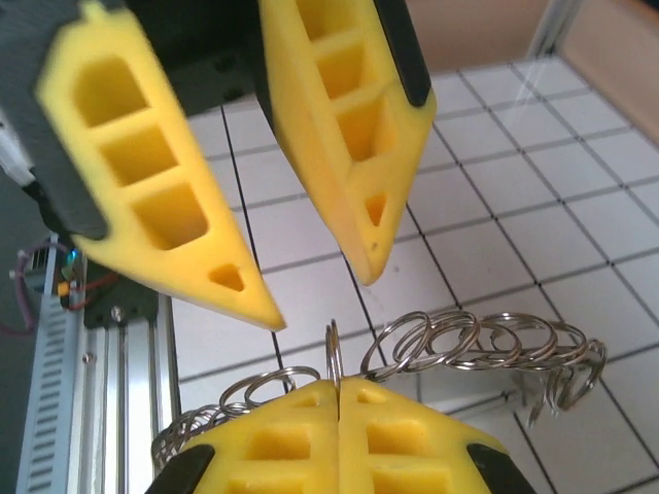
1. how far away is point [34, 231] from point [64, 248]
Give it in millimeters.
roughly 52 mm
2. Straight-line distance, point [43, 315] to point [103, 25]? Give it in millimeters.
roughly 456 mm
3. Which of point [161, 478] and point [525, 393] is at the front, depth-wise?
point [161, 478]
